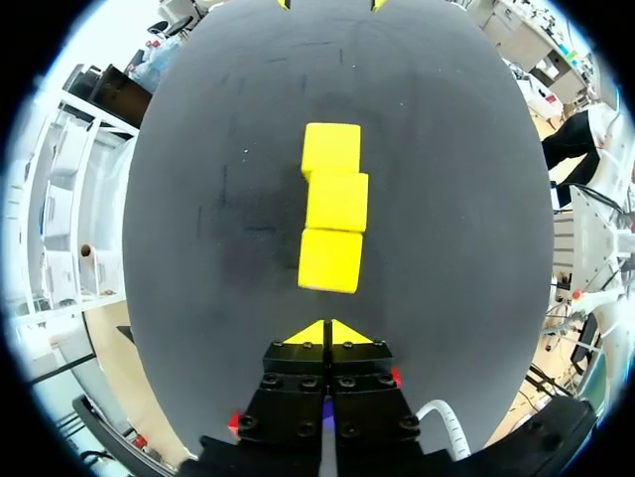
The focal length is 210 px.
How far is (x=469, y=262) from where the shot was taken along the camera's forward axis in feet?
0.62

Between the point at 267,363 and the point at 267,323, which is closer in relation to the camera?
the point at 267,363

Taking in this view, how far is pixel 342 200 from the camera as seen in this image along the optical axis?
10.5 centimetres

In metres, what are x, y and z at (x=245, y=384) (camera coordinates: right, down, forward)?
(-0.101, 0.174, 0.202)

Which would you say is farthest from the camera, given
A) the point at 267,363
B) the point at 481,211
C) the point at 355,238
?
the point at 481,211

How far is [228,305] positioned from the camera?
20.2 centimetres

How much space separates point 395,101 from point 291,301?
24.7cm

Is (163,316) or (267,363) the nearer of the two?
(267,363)

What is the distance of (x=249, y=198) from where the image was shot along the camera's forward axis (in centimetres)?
20.0

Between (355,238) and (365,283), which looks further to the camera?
(365,283)

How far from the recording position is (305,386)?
0.202 feet

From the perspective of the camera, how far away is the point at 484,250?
7.35 inches

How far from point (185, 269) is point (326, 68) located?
0.990ft

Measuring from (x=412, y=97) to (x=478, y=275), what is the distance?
0.721 ft

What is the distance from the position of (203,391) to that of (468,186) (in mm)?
435

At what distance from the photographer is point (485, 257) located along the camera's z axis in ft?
0.61

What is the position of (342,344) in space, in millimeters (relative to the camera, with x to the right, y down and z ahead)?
(7, 46, 88)

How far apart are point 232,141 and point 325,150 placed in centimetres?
15.7

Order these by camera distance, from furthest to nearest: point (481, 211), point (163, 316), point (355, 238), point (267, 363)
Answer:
point (163, 316) > point (481, 211) > point (355, 238) > point (267, 363)

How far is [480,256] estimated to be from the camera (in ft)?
0.61

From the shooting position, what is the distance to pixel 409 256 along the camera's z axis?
192 mm

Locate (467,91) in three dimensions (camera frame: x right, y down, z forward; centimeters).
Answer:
(19.7, -21.2, 18.3)

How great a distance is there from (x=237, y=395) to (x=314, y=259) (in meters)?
0.24
